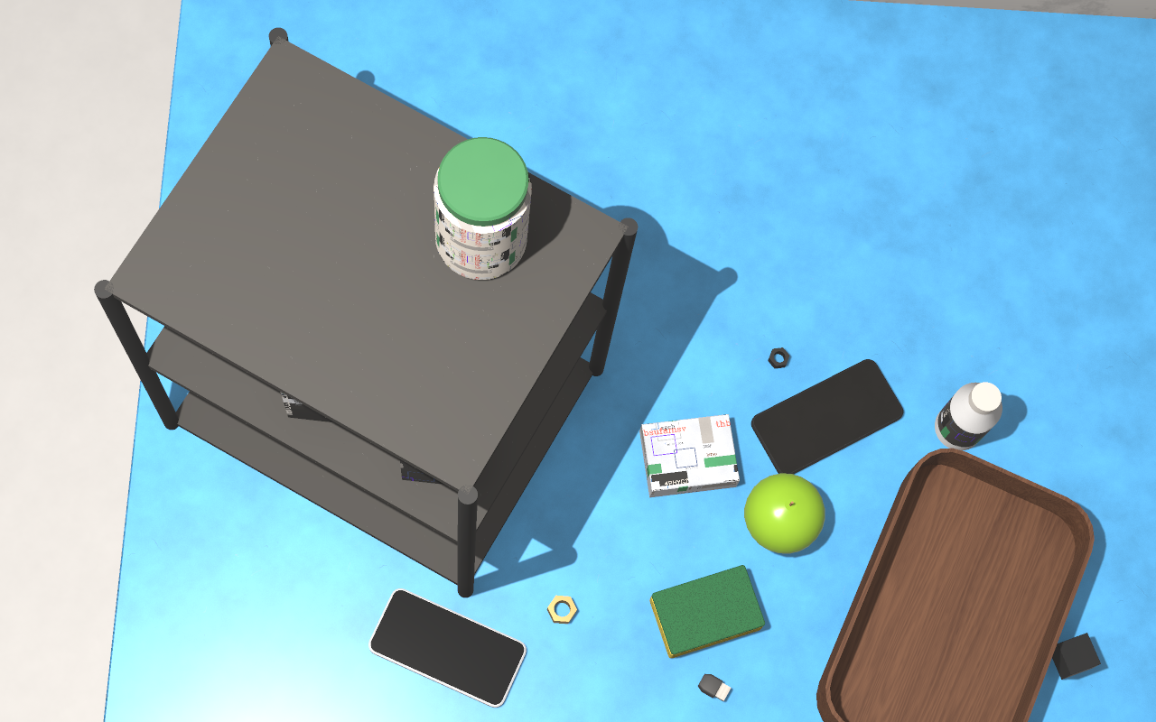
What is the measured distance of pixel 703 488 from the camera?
202.0 centimetres

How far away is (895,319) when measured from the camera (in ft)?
6.893

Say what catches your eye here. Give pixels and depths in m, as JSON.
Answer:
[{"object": "nut", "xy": [779, 352], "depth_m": 2.075}, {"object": "block", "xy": [1075, 656], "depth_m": 1.969}]

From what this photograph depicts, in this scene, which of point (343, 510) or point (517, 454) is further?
point (343, 510)

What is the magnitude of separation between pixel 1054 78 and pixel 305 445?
0.957 m

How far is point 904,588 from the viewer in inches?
79.15

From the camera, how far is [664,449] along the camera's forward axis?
2.012m

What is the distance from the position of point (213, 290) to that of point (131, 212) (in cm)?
121.4

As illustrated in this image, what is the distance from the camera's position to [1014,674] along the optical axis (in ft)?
6.531

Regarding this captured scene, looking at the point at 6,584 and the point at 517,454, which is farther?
the point at 6,584

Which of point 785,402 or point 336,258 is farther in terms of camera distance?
point 785,402

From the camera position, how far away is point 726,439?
2020 millimetres

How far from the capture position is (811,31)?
219.8 cm

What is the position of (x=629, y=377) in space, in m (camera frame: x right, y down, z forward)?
(0.053, 0.017, 2.064)

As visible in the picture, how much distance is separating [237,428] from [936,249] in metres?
0.767

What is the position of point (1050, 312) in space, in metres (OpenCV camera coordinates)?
(0.507, -0.052, 2.114)

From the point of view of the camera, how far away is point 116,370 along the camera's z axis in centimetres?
272.4

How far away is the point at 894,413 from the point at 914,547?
0.465ft
